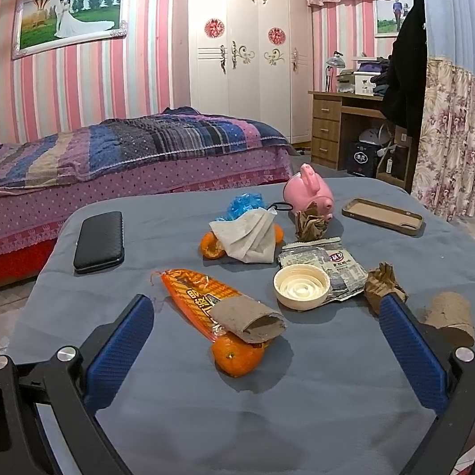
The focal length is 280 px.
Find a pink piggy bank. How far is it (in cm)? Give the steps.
Pixel: (305, 188)
Endpoints: (291, 177), (330, 218)
Apparent size = sqrt((330 - 291)**2 + (218 - 177)**2) = 57 px
True size ~ 9.3 cm
Distance = focal length * true size / apparent size = 280 * 9.3 / 57 = 45.7 cm
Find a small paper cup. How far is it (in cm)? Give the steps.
Pixel: (303, 287)
Endpoints: (274, 287), (329, 287)
Apparent size = 329 - 274 = 55 px
True size ~ 6.0 cm
Distance = focal length * true size / apparent size = 280 * 6.0 / 55 = 30.5 cm
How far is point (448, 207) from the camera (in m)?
1.332
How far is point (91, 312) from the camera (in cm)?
26.0
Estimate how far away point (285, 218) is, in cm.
47.4
